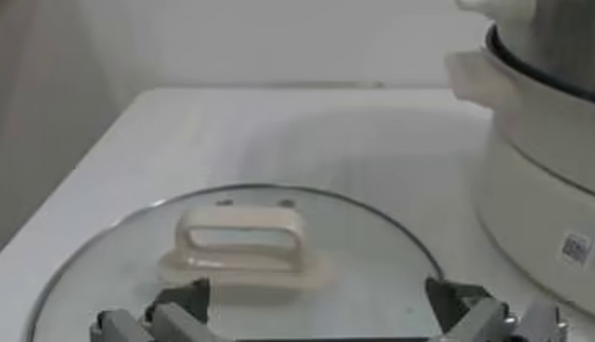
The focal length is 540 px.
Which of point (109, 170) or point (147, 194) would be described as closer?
point (147, 194)

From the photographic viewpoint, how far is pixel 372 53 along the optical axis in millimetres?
724

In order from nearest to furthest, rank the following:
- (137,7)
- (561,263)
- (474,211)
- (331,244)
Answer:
(561,263) < (331,244) < (474,211) < (137,7)

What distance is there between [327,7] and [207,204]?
0.345 metres

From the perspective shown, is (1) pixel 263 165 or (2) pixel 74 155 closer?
(1) pixel 263 165

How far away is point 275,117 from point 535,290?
371mm

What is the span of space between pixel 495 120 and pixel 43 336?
0.348 metres

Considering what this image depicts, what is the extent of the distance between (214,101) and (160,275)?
14.48 inches

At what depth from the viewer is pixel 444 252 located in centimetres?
42.6

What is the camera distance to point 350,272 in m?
0.396

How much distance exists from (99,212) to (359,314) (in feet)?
0.859

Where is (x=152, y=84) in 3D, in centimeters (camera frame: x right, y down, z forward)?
(-21.0, -12.4, 77.7)

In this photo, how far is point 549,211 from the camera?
345 mm

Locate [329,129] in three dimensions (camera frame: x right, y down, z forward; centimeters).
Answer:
(3.7, -4.8, 62.7)

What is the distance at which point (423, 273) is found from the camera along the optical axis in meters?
0.391

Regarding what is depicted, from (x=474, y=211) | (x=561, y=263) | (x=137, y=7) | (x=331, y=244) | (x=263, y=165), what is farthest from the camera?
(x=137, y=7)

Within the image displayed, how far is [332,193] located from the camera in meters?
0.507

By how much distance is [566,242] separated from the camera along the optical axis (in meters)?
0.339

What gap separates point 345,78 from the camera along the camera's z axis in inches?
29.21

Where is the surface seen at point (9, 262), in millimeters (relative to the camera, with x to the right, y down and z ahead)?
(-231, 73, 429)

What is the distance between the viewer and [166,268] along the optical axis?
376 millimetres

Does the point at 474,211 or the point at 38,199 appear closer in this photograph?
the point at 474,211

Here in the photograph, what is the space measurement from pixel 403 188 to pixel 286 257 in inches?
7.40
